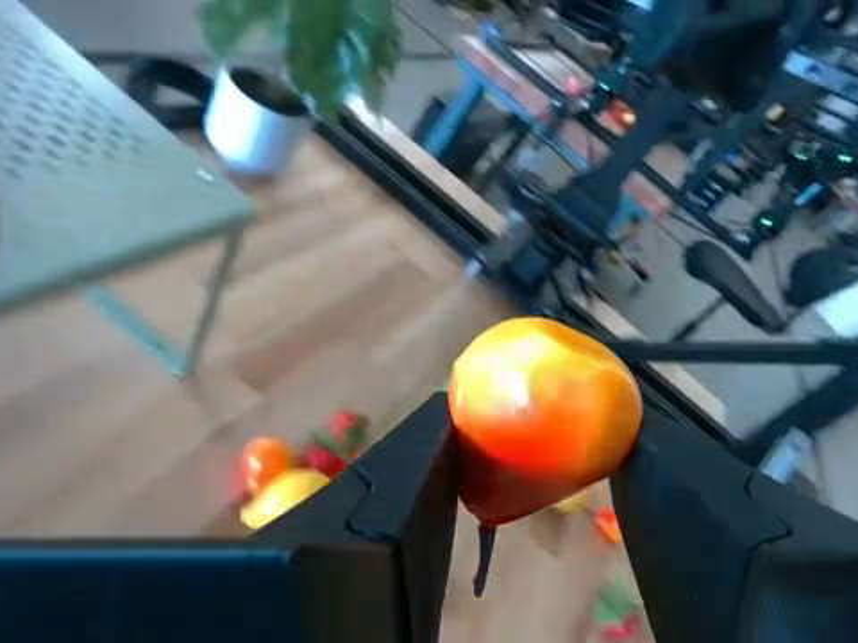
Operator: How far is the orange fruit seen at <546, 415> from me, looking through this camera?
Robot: The camera is 8.0 centimetres from the orange fruit seen at <546, 415>.
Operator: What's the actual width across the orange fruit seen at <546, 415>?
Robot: It's about 2.7 centimetres across.
